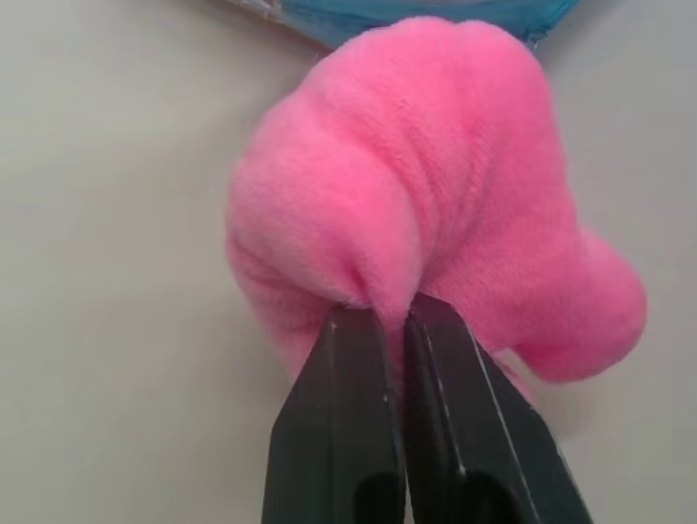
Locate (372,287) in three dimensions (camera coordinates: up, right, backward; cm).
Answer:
(-0.4, 0.3, -7.9)

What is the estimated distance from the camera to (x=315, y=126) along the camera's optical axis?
0.087 meters

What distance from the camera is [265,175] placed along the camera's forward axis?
83 mm

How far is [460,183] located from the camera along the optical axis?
0.090 m

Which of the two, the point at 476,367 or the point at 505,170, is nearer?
the point at 476,367

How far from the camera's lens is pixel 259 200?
0.083 m

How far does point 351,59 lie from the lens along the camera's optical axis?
0.091m

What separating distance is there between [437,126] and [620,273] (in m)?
0.059

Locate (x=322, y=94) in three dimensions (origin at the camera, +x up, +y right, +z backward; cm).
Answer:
(2.8, -0.4, -8.9)

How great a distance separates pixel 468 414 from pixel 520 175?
51mm

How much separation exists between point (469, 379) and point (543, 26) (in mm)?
159

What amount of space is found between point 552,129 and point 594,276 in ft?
0.106

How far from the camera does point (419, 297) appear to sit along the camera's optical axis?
0.085 meters

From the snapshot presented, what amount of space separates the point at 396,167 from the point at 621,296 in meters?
0.064

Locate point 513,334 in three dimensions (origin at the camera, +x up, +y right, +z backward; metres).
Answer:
(-0.015, 0.034, -0.112)

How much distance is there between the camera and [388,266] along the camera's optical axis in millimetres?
80

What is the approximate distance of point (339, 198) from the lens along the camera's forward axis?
0.258ft

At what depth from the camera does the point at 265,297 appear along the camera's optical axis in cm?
9.9

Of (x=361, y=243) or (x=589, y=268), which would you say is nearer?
(x=361, y=243)

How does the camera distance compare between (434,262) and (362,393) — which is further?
(434,262)
